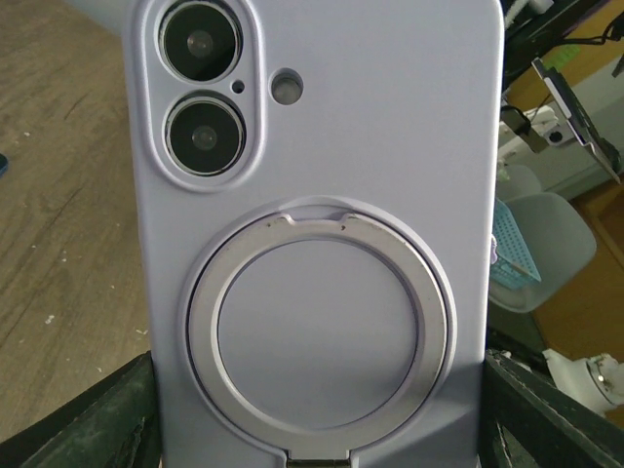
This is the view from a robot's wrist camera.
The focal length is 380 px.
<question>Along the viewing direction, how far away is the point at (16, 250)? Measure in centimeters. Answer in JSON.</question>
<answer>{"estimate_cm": 33.9}</answer>
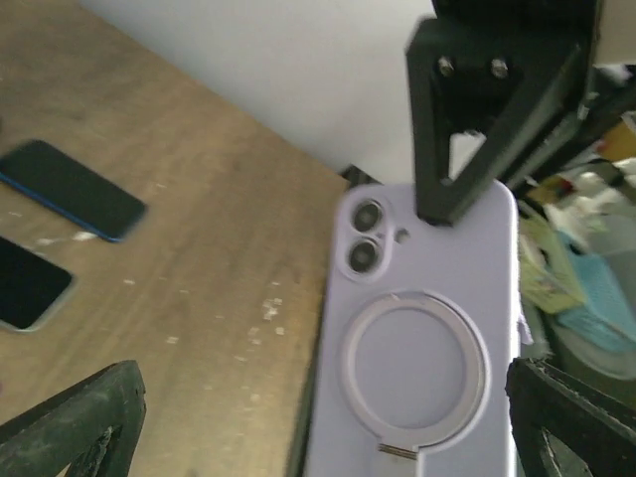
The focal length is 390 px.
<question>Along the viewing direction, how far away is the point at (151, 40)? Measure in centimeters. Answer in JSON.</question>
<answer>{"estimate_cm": 72.9}</answer>
